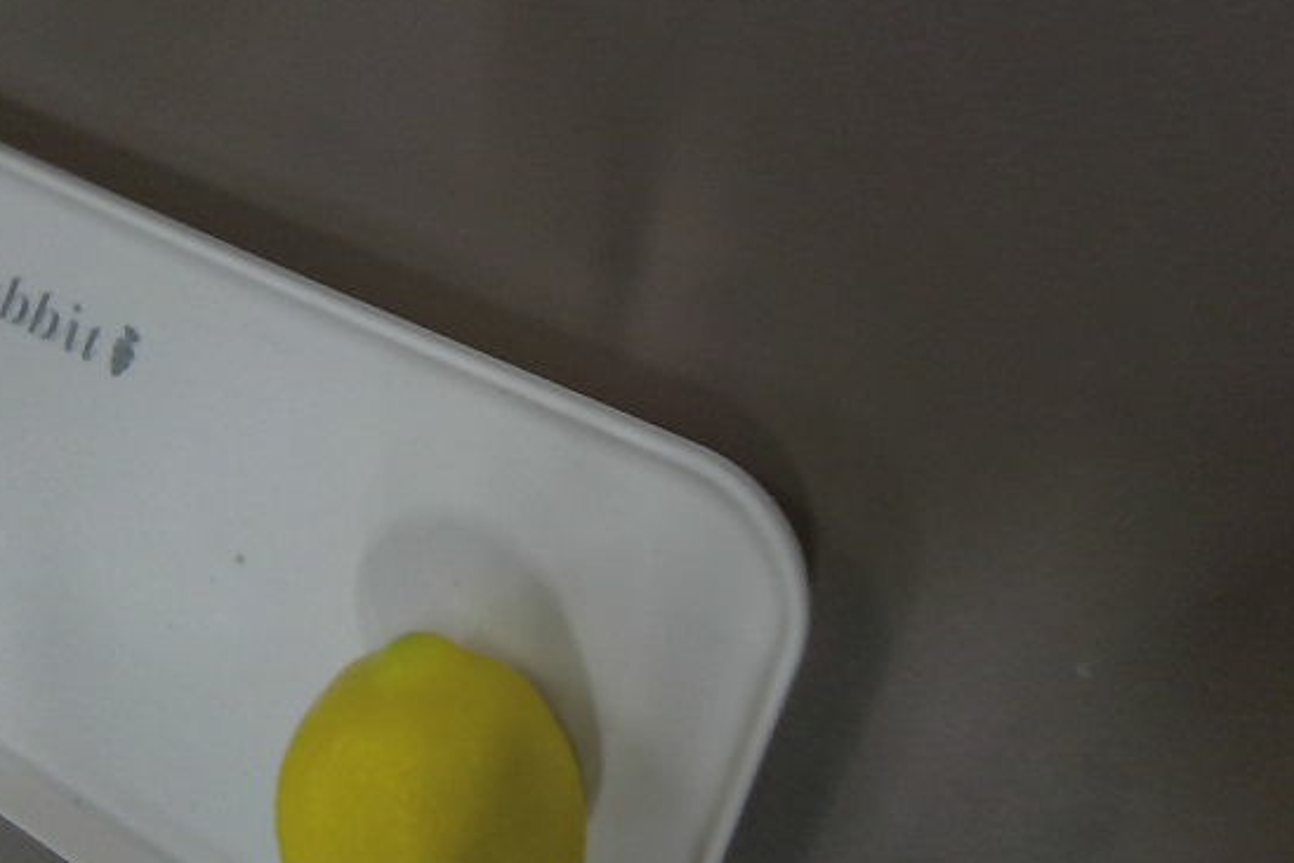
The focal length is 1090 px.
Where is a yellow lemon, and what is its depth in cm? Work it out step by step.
Location: (430, 800)
Opposite edges: (276, 799), (583, 799)
Apparent size = 583 - 276 = 307 px
Physical size: about 6.7 cm
Distance = focal length * physical size / apparent size = 1090 * 6.7 / 307 = 23.8 cm
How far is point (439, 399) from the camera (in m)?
0.253
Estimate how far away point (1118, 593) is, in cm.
20.7
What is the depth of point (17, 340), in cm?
30.4
